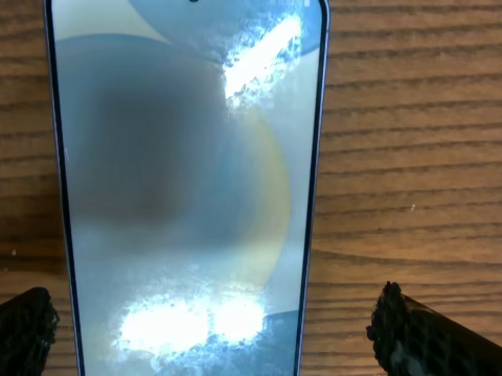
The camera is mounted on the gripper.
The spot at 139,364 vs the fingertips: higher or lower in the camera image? Lower.
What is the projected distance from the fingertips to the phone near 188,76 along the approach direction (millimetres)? 28
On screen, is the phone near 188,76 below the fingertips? No.
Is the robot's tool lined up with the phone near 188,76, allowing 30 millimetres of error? No.
